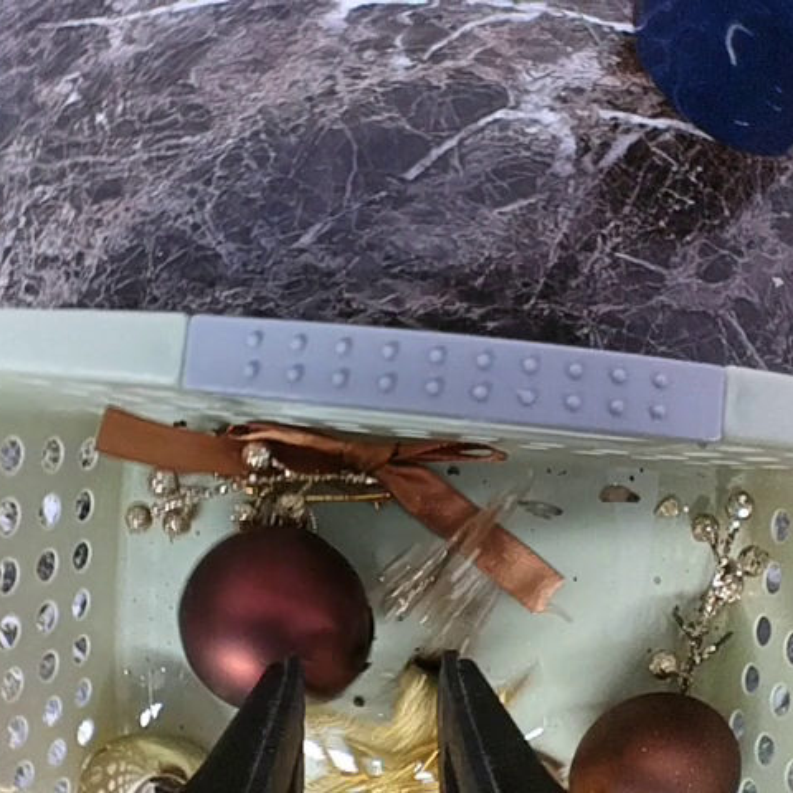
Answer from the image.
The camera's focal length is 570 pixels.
Question: If the blue mug @ column 769, row 75 rolls and bumps the brown ribbon bow @ column 132, row 438, does the brown ribbon bow @ column 132, row 438 get pushed left or right as the camera sees it?
(A) left
(B) right
Answer: A

Question: An arrow in the image starts at the brown ribbon bow @ column 132, row 438 and ends at the blue mug @ column 769, row 75. Ignoring vertical movement, which way does it point, right or left?
(A) left
(B) right
Answer: B

Question: If this photo were flipped left-to-right, on which side would the pale green basket @ column 27, row 582 appear, left or right?
(A) left
(B) right
Answer: B

Question: Trimming the image upward from its lower edge, which of the blue mug @ column 769, row 75 or the brown ribbon bow @ column 132, row 438 is the last to be trimmed off?
(A) the brown ribbon bow
(B) the blue mug
Answer: B

